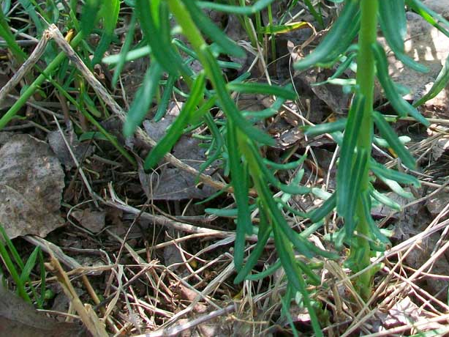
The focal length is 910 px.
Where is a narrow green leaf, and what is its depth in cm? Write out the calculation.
Pixel: (349, 156)
Endpoints: (346, 223), (357, 93)
Apparent span = sqrt((357 - 346)**2 + (223 - 93)**2) = 130 px
Physical span ~ 4.8 cm
Distance from the camera = focal length * physical span / apparent span = 910 * 4.8 / 130 = 33.6 cm
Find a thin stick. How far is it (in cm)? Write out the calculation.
Pixel: (122, 112)
Endpoints: (47, 30), (230, 191)
Apparent span = sqrt((230 - 47)**2 + (191 - 30)**2) = 244 px
Physical span ~ 11.4 cm
Distance from the camera = focal length * physical span / apparent span = 910 * 11.4 / 244 = 42.5 cm
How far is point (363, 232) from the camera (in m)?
0.376
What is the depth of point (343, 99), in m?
0.496
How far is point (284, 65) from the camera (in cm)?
51.0
